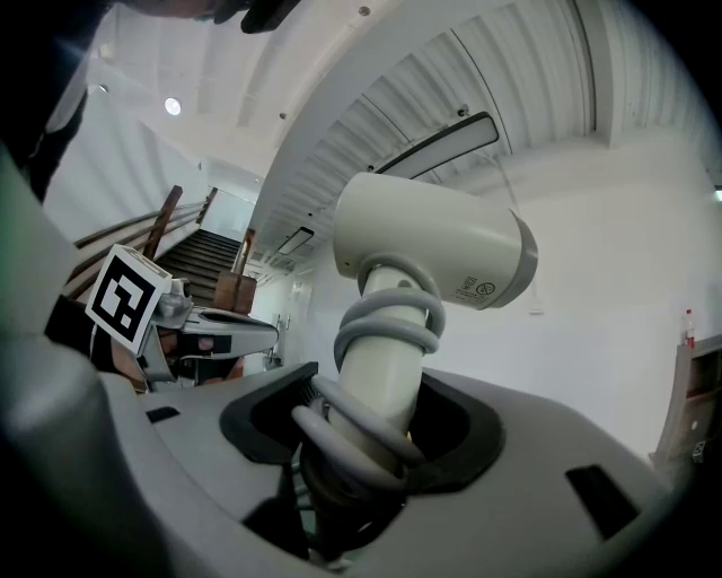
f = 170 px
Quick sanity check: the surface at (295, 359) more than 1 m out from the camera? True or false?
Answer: True
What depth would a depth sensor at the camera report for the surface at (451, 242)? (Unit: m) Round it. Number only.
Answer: 0.08
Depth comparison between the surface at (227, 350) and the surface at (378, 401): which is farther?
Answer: surface at (227, 350)
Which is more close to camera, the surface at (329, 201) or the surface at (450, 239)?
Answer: surface at (450, 239)
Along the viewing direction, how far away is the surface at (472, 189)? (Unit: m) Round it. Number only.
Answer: 1.04
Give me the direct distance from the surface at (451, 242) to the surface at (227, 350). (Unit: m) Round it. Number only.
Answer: 0.21
